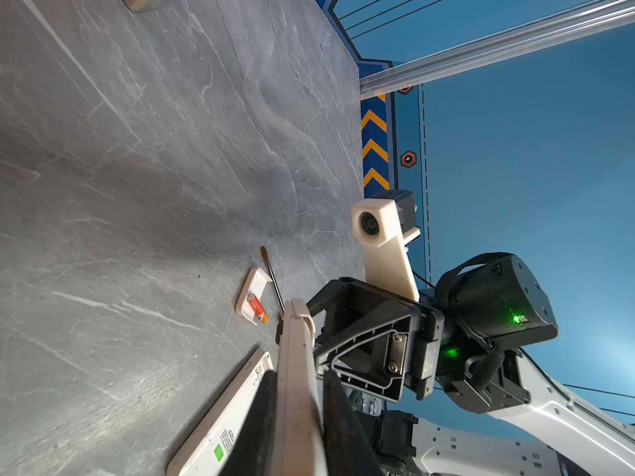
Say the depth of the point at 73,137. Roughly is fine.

Its depth is about 16 centimetres.

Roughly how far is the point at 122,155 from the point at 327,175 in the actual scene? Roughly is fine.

My estimate is 38 centimetres.

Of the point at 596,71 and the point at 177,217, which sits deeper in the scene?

The point at 596,71, I'd say.

